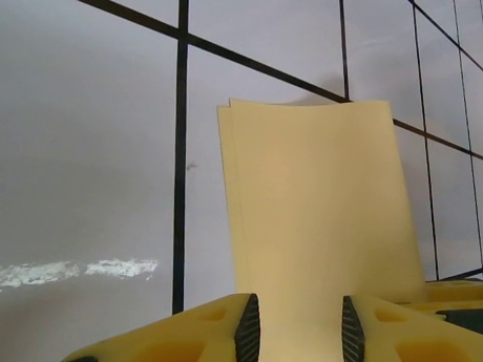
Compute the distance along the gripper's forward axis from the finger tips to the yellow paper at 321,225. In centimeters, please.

7.4 centimeters from the fingertips.

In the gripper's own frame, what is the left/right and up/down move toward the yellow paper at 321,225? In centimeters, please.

It's 0.9 centimeters to the right and 2.8 centimeters down in the gripper's frame.

